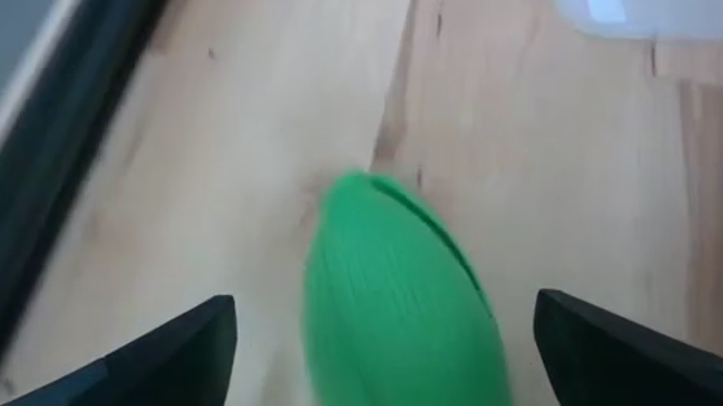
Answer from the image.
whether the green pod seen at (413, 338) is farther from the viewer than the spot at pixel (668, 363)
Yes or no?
Yes.
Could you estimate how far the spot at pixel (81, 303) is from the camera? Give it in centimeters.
15.2 centimeters.
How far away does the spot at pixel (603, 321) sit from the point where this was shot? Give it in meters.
0.088 meters.
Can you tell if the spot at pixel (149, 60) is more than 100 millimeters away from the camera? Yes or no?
Yes.
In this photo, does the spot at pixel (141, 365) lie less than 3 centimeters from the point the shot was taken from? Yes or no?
No.
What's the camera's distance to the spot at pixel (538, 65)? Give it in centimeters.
19.2 centimeters.
